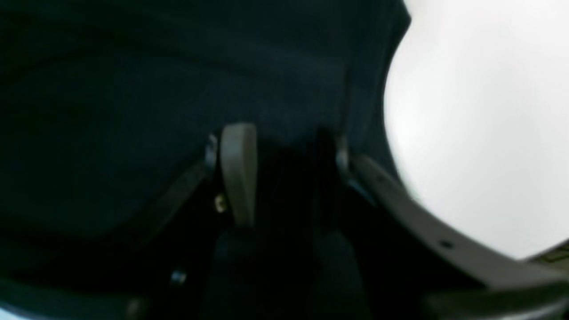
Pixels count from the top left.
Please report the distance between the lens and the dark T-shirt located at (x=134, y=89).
12.5 cm

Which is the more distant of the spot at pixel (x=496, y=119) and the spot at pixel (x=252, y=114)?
The spot at pixel (x=496, y=119)

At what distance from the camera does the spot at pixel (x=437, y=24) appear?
15.9 cm

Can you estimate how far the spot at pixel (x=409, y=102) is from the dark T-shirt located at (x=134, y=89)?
15.9 cm

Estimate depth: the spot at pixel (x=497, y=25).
16.6 cm

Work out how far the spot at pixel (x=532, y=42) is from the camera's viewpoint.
16.9 cm

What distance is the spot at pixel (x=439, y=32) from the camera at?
15.9 cm

